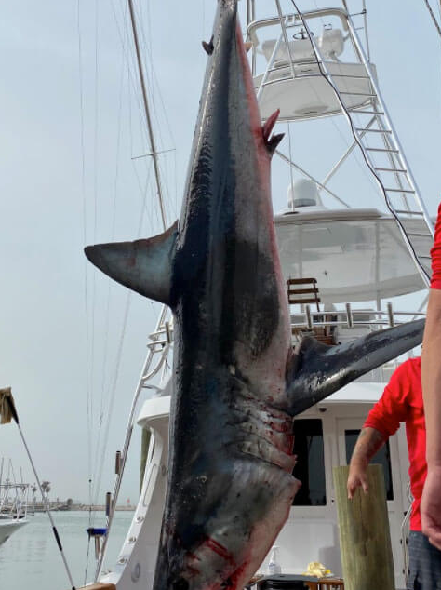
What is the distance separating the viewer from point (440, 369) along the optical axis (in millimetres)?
1014

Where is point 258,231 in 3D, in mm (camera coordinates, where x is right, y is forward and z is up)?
(79, 1473, 133)

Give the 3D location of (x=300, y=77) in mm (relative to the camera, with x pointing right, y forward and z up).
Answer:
(879, 7656, 2396)

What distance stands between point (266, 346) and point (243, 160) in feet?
1.46

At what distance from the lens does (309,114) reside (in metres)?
8.95

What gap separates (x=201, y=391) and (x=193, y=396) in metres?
0.02

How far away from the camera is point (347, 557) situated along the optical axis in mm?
3207

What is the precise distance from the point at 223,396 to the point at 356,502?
2.00 m

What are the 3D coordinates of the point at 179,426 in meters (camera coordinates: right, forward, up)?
(-0.07, 1.31, -0.24)

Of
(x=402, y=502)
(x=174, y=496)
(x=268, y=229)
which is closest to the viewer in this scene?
(x=174, y=496)

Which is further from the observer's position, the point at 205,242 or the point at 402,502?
the point at 402,502

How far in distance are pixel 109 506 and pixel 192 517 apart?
20.8 ft

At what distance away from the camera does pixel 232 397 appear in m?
1.30

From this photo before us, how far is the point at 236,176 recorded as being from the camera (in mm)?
1531

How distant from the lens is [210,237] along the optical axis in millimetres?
1459

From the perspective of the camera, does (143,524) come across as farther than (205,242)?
Yes

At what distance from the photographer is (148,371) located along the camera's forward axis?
23.0ft

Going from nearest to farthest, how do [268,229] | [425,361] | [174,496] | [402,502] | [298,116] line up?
[425,361] → [174,496] → [268,229] → [402,502] → [298,116]

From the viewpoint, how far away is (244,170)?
154cm

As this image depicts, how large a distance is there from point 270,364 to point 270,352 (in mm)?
24

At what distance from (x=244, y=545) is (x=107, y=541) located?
5695 millimetres

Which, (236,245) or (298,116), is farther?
(298,116)

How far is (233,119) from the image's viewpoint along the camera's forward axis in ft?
5.30
